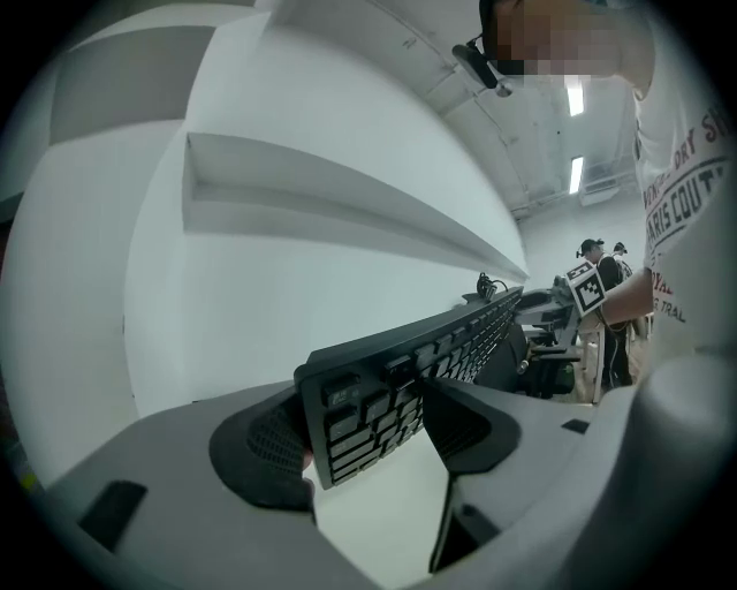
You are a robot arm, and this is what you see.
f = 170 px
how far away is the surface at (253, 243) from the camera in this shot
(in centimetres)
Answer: Around 37.8 centimetres.
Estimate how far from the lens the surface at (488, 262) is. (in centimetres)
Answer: Around 150.0 centimetres.
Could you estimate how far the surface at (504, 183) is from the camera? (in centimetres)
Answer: Around 234.0 centimetres.
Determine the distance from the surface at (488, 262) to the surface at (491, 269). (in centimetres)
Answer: Around 7.4 centimetres.
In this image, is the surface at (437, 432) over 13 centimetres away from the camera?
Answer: No.
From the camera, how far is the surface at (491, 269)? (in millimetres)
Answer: Around 1511 millimetres.
